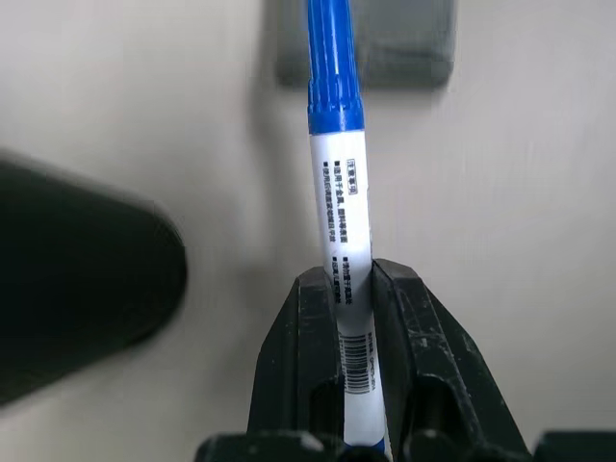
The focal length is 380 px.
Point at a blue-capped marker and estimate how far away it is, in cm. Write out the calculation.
Pixel: (334, 98)
Edge pixels: (320, 226), (369, 222)
Span in the image = sqrt((369 - 320)^2 + (226 - 222)^2) = 49 px
Actual span: about 1.2 cm
Depth = focal length * actual span / span in the image = 380 * 1.2 / 49 = 9.3 cm
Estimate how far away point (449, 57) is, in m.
0.126
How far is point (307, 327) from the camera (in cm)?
7.1
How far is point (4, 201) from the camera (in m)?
0.079
